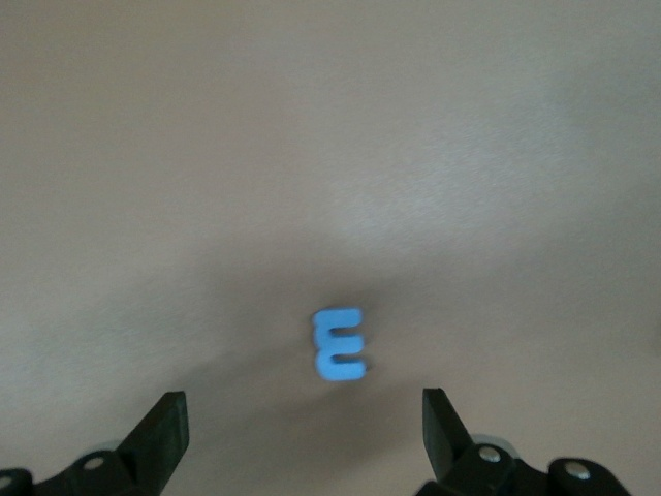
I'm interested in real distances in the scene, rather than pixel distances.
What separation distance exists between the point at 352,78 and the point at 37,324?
221 mm

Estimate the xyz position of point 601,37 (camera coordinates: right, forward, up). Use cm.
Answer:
(14.0, 20.6, 11.0)

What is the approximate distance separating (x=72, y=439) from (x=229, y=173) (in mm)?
173

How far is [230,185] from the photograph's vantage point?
0.22 m

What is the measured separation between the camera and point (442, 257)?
211mm

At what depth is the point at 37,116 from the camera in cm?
22.0

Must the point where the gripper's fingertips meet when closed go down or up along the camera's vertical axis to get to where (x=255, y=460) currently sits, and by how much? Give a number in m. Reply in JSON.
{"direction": "down", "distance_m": 0.055}

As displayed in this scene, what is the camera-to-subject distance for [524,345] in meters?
0.21

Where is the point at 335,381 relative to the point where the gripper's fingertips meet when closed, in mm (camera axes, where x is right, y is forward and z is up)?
(12, 51, -11)

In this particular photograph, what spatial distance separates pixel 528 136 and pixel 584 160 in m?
0.03

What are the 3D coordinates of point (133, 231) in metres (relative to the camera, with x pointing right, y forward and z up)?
(-0.109, 0.219, 0.010)

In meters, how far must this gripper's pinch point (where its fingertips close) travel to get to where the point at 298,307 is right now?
0.06

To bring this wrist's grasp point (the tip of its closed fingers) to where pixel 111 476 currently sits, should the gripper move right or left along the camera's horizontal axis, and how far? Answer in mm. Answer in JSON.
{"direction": "left", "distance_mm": 44}

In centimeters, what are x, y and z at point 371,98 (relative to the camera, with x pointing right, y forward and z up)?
(2.0, 21.2, 8.0)

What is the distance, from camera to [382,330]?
213 millimetres

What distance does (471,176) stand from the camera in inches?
8.26

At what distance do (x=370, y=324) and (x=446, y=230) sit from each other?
0.06 metres

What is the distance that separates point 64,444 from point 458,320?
22.8cm

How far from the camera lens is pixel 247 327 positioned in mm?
216

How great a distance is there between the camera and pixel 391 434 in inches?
8.41

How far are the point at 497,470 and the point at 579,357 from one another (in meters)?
0.14

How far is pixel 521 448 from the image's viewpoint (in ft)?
0.69
